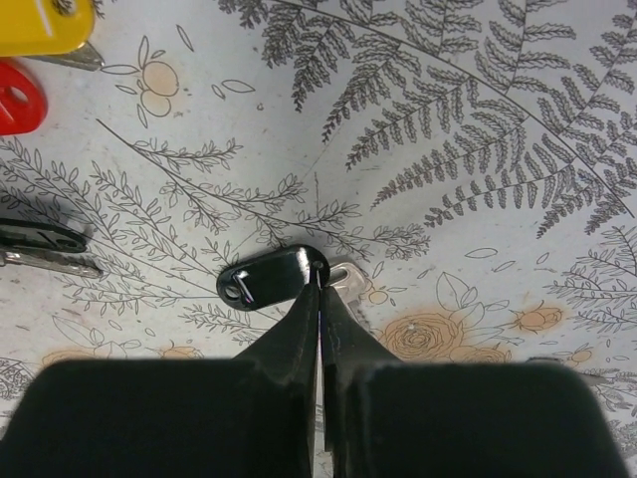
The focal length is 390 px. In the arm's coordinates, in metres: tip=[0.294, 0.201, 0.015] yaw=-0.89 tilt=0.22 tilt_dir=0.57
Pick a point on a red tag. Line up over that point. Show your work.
Red tag: at (23, 102)
Where the gripper would land: (319, 277)
Error right in the picture ~ -0.084 m
Error up in the picture ~ 0.071 m
Picture right, in the arm's axes = (cos(yaw), sin(yaw)) = (cos(-0.89), sin(-0.89)) = (0.629, -0.777)
Picture up, in the arm's axes = (-sin(yaw), cos(yaw)) = (0.777, 0.629)
Move = error right * picture right + error up * picture up = -0.084 * (0.629, -0.777) + 0.071 * (0.777, 0.629) = (0.002, 0.110) m
Goal = tip + move = (0.294, 0.201) + (0.002, 0.110) = (0.296, 0.311) m
Length of the move = sqrt(0.002**2 + 0.110**2) = 0.110 m
Lined up before the move (within 0.02 m)? 0.110 >= 0.02, so no
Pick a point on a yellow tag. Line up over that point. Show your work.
Yellow tag: at (34, 29)
Where the gripper would land: (319, 277)
Error right in the picture ~ -0.071 m
Error up in the picture ~ 0.090 m
Picture right, in the arm's axes = (cos(yaw), sin(yaw)) = (cos(-0.89), sin(-0.89)) = (0.629, -0.777)
Picture up, in the arm's axes = (-sin(yaw), cos(yaw)) = (0.777, 0.629)
Move = error right * picture right + error up * picture up = -0.071 * (0.629, -0.777) + 0.090 * (0.777, 0.629) = (0.025, 0.112) m
Goal = tip + move = (0.294, 0.201) + (0.025, 0.112) = (0.319, 0.313) m
Length of the move = sqrt(0.025**2 + 0.112**2) = 0.115 m
Lined up before the move (within 0.02 m)? 0.115 >= 0.02, so no
